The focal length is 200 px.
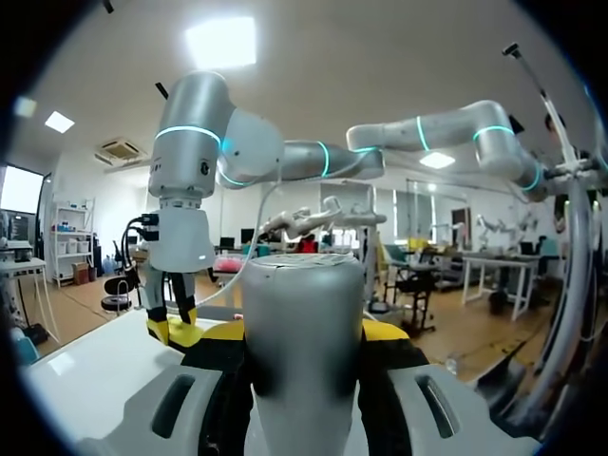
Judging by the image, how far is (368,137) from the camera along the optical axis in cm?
49.9

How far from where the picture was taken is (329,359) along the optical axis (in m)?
0.066

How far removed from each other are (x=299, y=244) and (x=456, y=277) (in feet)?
11.733

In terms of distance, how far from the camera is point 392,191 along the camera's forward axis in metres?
5.134

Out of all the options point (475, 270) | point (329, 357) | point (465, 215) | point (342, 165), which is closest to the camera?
point (329, 357)

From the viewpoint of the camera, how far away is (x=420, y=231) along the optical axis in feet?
13.804

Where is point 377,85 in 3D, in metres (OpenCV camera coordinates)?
(0.768, -1.666, 1.697)

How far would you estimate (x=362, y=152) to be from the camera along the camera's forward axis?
509 millimetres

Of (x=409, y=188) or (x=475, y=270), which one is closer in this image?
(x=475, y=270)

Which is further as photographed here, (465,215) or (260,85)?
(465,215)

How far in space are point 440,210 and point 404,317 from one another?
11.128ft

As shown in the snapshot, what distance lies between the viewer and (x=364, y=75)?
1557 millimetres

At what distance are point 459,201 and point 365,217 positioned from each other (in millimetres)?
3987

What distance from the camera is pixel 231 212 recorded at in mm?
4389

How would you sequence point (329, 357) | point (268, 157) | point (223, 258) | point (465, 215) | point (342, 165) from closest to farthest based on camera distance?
1. point (329, 357)
2. point (268, 157)
3. point (342, 165)
4. point (223, 258)
5. point (465, 215)

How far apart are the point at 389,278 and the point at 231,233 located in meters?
3.459

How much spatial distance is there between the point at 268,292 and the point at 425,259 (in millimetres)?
2561

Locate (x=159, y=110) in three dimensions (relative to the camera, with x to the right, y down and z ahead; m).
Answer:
(-2.010, -1.672, 1.739)

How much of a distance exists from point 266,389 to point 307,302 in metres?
0.049

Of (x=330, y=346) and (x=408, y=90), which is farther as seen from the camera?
(x=408, y=90)

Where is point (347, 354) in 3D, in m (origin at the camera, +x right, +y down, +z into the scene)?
(0.015, 0.048, 0.070)

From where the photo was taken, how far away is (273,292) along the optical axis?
0.218ft

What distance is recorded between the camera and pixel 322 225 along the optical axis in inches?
58.23
